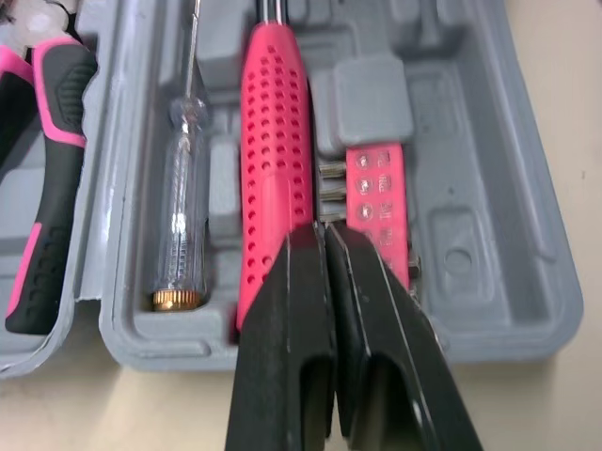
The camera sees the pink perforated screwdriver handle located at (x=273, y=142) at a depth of 106mm.
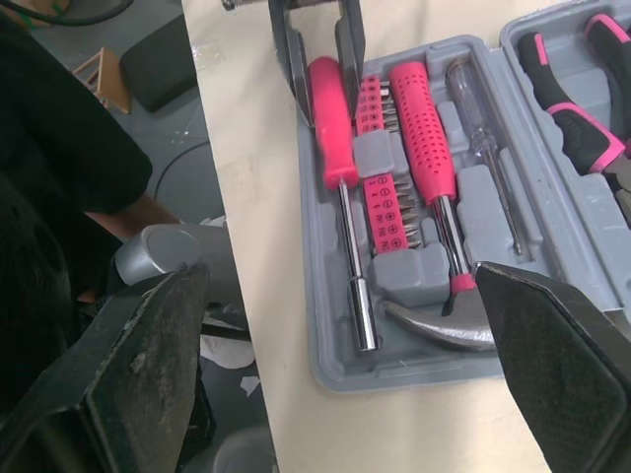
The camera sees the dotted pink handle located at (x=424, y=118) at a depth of 213mm.
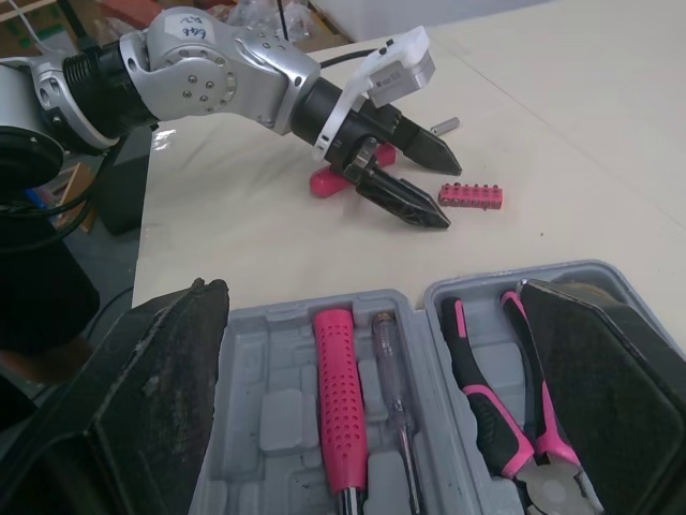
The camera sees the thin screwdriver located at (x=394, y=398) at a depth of 216mm.
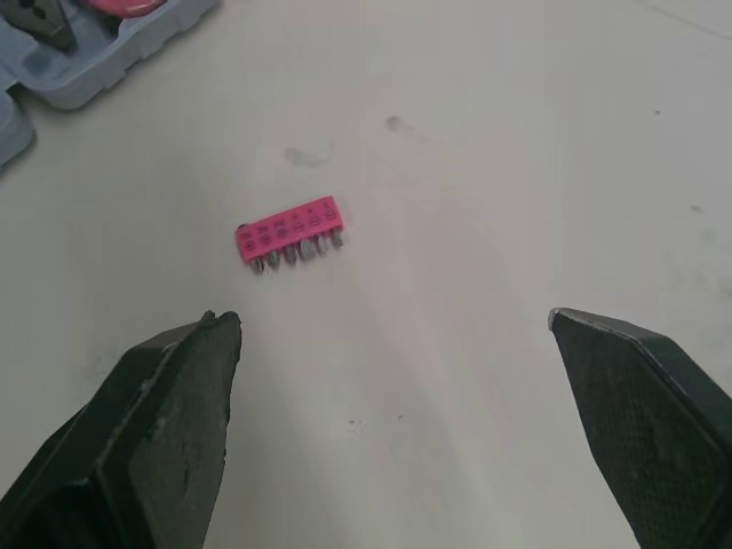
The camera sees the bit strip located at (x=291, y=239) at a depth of 193mm.
